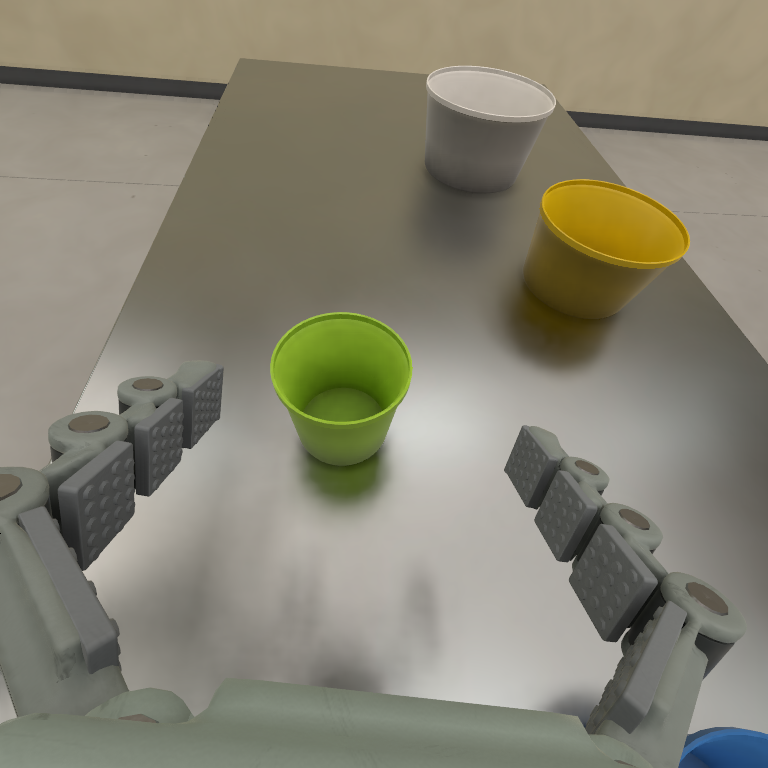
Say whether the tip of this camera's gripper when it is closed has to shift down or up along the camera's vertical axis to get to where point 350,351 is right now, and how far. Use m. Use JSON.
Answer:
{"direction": "up", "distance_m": 0.042}

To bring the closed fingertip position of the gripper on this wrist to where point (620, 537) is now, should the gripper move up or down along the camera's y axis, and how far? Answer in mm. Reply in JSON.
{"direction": "down", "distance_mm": 25}

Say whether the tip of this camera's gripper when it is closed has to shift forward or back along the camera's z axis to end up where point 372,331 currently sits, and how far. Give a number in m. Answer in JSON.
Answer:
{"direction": "forward", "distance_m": 0.144}

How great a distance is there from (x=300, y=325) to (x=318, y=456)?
0.106 meters

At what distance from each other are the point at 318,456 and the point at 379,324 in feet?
0.382

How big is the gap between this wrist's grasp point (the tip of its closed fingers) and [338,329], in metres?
0.163

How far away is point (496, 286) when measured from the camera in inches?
18.21

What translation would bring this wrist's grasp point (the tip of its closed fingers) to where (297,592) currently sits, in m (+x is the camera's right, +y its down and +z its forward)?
(-0.055, 0.129, 0.111)

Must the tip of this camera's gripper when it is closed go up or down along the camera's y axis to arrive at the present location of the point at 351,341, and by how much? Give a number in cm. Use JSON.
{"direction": "up", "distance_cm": 4.9}

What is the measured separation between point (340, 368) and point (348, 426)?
10.5cm

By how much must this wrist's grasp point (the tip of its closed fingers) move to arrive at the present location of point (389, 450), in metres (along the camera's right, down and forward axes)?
(0.009, 0.043, 0.177)

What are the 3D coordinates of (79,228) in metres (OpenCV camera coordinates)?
(-1.457, -0.744, 1.806)

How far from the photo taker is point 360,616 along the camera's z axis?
0.255m

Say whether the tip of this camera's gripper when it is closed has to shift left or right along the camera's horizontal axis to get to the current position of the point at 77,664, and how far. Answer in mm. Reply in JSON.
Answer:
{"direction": "left", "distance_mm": 37}

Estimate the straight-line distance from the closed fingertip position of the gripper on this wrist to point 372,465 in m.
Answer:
0.176

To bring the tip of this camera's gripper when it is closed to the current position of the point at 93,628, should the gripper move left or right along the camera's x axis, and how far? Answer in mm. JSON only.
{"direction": "left", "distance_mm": 36}

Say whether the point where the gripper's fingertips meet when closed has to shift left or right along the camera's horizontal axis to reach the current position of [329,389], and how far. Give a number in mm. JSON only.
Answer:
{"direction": "left", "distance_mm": 47}

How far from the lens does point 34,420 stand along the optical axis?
1.239 metres

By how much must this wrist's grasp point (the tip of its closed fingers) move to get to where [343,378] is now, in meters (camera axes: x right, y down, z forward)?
(-0.033, -0.019, 0.196)

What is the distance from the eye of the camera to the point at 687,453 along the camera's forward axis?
350 mm
